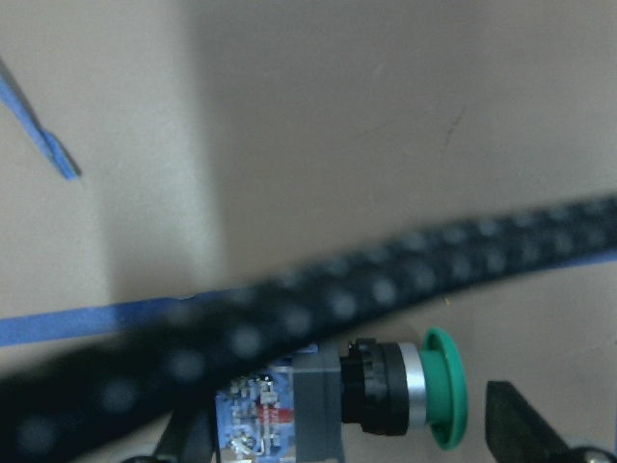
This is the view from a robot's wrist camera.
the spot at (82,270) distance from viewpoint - 15.3 cm.
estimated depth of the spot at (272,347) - 14.5 cm.
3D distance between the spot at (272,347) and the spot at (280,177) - 5.7 cm.
